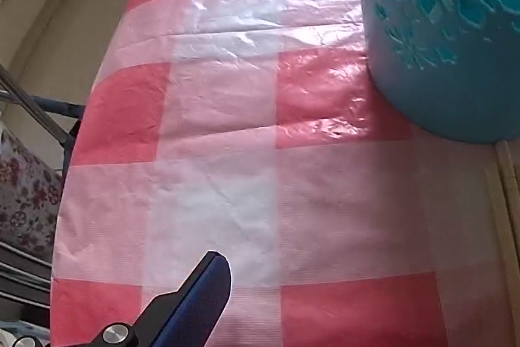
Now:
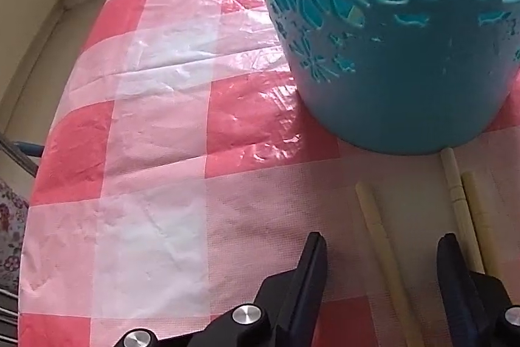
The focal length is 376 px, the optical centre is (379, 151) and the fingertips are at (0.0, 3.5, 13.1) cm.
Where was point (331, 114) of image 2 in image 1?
[409, 98]
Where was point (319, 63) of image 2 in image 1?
[417, 51]
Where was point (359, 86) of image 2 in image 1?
[451, 77]
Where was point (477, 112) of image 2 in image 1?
out of view
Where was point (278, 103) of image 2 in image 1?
[349, 81]
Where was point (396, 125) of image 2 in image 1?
[472, 116]
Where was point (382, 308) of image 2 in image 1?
[447, 283]
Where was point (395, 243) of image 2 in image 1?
[458, 224]
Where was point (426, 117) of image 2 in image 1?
[501, 112]
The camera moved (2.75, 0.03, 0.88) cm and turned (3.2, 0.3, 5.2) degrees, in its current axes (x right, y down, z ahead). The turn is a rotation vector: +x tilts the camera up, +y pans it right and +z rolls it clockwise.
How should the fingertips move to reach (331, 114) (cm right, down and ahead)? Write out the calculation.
Same point in image 1: (409, 98)
Lens distortion: small
Corrected for the turn = (409, 98) rotated by (-3.2, -0.3, -5.2) degrees = (403, 117)
Parallax in x = 403 - 331 = 72 px
Pixels from centre = 403 - 379 = 24 px
Depth = (focal length * move right - pixels from centre * move ahead) / parallax = (376 * 2.75 - 24 * 0.88) / 72 = (1034 - 21.12) / 72 = 1012.88 / 72 = 14.1 cm
Right of the camera = (x - centre x) * depth / focal length = (331 - 379) * 14.1 / 376 = -1.8 cm
Down from the camera = (y - centre y) * depth / focal length = (114 - 151) * 14.1 / 376 = -1.4 cm
From the fingertips = (right, down, depth) - fingertips = (-1.8, -1.4, 14.1) - (0.0, 3.5, 13.1) = (-1.8, -4.9, 1.0) cm
Is that point where the fingertips would close? no
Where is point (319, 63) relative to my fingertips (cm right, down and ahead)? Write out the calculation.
Same point in image 1: (417, 51)
Lens distortion: small
Corrected for the turn = (417, 51) rotated by (-3.2, -0.3, -5.2) degrees = (406, 70)
Parallax in x = 406 - 319 = 87 px
Pixels from centre = 406 - 379 = 27 px
Depth = (focal length * move right - pixels from centre * move ahead) / parallax = (376 * 2.75 - 27 * 0.88) / 87 = (1034 - 23.76) / 87 = 1010.24 / 87 = 11.6 cm
Right of the camera = (x - centre x) * depth / focal length = (319 - 379) * 11.6 / 376 = -1.9 cm
Down from the camera = (y - centre y) * depth / focal length = (63 - 151) * 11.6 / 376 = -2.7 cm
From the fingertips = (right, down, depth) - fingertips = (-1.9, -2.7, 11.6) - (0.0, 3.5, 13.1) = (-1.9, -6.2, -1.5) cm
Is that point where the fingertips would close? no
